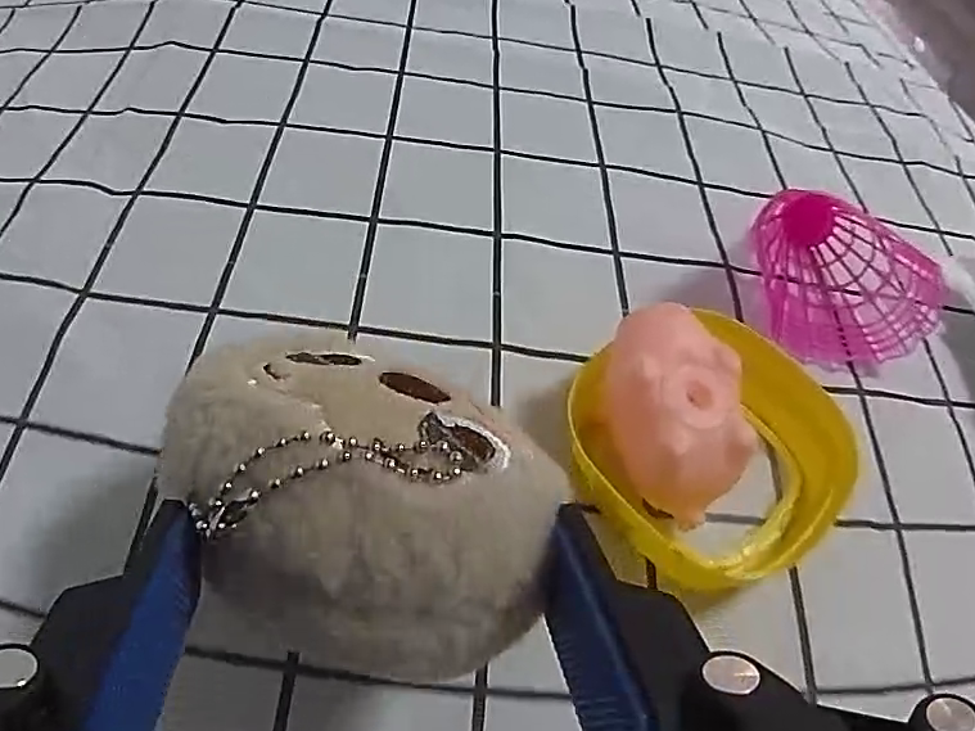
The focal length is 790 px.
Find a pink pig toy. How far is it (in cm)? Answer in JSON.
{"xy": [672, 405], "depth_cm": 16.3}
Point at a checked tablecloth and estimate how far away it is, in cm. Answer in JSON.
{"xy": [112, 179], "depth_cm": 25.3}
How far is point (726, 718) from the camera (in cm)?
6.7
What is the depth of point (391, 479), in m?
0.115
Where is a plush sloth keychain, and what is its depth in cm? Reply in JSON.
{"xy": [356, 495], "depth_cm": 11.4}
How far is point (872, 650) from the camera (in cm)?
15.2
